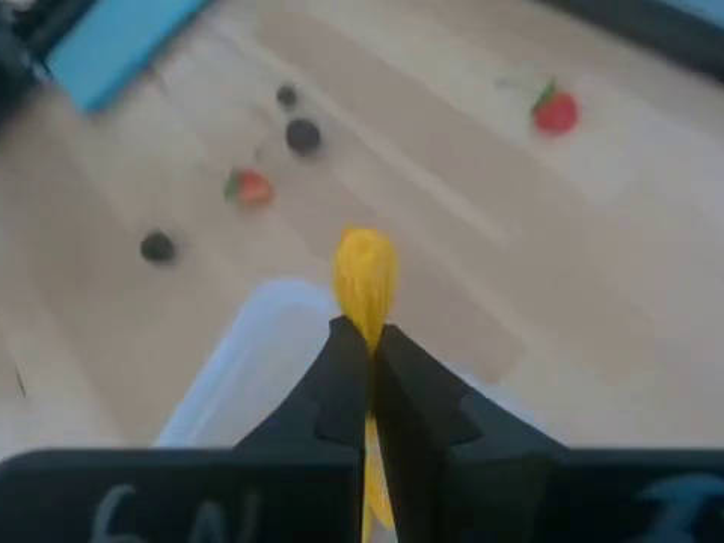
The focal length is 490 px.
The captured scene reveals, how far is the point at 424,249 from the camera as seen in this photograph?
0.33m

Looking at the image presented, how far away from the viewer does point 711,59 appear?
31.2 cm

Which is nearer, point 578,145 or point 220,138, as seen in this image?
point 578,145

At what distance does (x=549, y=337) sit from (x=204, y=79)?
0.36m

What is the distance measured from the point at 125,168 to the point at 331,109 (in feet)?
0.65

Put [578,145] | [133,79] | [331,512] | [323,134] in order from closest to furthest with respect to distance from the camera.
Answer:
[331,512], [578,145], [323,134], [133,79]

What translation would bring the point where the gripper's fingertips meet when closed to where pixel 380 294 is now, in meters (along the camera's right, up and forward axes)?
(0.001, 0.013, 0.003)

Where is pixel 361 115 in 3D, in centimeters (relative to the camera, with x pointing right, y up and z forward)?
(-0.1, 12.1, 38.1)

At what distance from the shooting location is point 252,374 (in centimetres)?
28.9

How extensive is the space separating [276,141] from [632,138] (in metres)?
0.25

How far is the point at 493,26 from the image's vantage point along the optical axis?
372mm

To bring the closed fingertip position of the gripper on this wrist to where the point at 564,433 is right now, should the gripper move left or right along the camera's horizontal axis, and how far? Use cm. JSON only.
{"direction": "right", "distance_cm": 10.8}

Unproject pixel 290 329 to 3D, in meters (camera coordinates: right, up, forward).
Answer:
(-0.044, -0.035, 0.295)

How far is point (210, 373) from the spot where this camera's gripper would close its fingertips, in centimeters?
18.1

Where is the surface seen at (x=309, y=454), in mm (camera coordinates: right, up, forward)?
(-4, -13, 35)

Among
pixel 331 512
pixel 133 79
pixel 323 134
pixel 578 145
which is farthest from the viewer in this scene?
pixel 133 79

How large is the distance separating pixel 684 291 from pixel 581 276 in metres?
0.05

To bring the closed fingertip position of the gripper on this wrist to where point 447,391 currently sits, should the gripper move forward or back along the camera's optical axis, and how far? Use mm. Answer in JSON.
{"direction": "back", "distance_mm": 36}

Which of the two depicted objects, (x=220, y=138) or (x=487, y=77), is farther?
(x=220, y=138)

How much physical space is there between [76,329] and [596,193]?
0.40 m

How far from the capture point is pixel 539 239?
0.32m

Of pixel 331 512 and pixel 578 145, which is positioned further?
pixel 578 145

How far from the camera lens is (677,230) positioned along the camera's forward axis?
0.971ft

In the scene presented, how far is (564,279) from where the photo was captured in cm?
30.3

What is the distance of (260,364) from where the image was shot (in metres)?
0.29

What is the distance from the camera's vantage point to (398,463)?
0.284ft

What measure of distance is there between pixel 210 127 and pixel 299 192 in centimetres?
11.6
